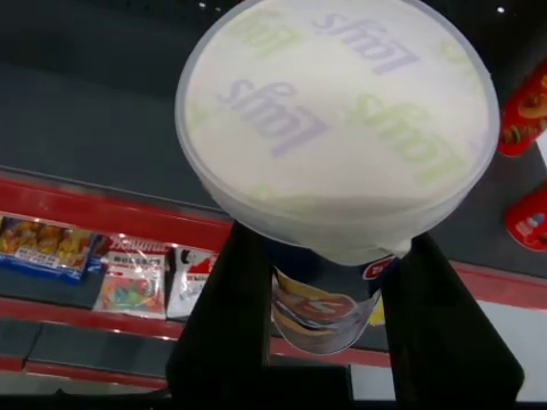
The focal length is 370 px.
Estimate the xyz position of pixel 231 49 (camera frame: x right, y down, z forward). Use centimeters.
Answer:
(-0.9, -3.4, 8.2)

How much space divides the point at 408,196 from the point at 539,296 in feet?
1.561

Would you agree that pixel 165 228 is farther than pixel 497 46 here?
No

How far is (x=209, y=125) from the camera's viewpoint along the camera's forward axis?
0.248ft

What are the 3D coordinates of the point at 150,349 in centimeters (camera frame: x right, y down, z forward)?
(-32.4, 38.4, 101.4)

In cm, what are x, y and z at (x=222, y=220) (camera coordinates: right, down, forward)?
(-4.8, 1.5, 36.3)

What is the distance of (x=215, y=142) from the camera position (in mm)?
74

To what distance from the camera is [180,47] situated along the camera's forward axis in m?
0.504

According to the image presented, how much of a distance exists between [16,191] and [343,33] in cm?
36.2

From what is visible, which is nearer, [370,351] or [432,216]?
[432,216]

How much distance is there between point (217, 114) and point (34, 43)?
49.2 cm

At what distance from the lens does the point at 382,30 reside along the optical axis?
82mm

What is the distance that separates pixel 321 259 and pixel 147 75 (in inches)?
17.57

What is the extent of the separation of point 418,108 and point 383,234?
2.7 centimetres

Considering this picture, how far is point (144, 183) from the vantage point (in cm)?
37.1

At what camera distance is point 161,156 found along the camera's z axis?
0.395 meters

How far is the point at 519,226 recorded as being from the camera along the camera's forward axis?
16.76 inches

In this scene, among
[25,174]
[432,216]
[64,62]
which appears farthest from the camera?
[64,62]

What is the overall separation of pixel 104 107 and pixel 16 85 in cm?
9.1

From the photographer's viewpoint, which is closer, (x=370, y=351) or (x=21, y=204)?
(x=21, y=204)

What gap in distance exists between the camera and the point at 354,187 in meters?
0.068

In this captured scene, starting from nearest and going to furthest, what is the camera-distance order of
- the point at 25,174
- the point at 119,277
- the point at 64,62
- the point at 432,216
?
the point at 432,216 < the point at 25,174 < the point at 64,62 < the point at 119,277

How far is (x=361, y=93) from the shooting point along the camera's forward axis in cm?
7.5
